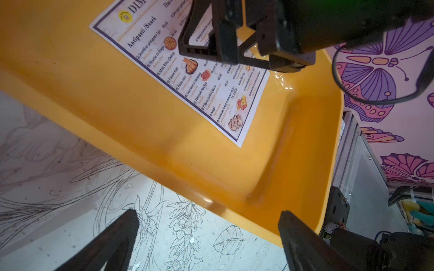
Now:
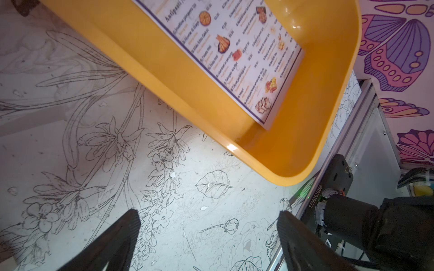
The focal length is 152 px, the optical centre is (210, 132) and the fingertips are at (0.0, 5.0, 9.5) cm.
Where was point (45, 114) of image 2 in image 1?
[78, 207]
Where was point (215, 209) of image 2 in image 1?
[232, 266]
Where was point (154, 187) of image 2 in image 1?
[176, 256]
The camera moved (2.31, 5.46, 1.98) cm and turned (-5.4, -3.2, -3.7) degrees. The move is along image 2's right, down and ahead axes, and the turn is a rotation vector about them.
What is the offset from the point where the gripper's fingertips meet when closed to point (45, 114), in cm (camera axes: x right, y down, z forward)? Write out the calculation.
Match in image 1: (78, 207)
Lens distortion: small, but non-square pixels can throw off triangulation
Depth by eye ≈ 12.3 cm
Right of the camera = (x - centre x) · depth / focal length = (45 - 210) · 12.3 / 152 = -13.4 cm
Down from the camera = (y - centre y) · depth / focal length = (114 - 132) · 12.3 / 152 = -1.5 cm
From the fingertips = (right, down, depth) - fingertips = (-13.4, -1.5, 12.3) - (0.0, 5.0, 9.5) = (-13.4, -6.5, 2.8) cm
Between the fingers? no
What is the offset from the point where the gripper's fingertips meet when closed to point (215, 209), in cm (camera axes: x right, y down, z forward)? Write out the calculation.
Match in image 1: (232, 266)
Lens distortion: small, but non-square pixels can throw off triangulation
Depth by eye ≈ 18.7 cm
Right of the camera ≈ 0.7 cm
Down from the camera ≈ 8.9 cm
From the fingertips = (right, down, depth) - fingertips = (0.7, 8.9, 18.7) - (0.0, 5.0, 9.5) = (0.7, 3.9, 9.2) cm
Between the fingers? no
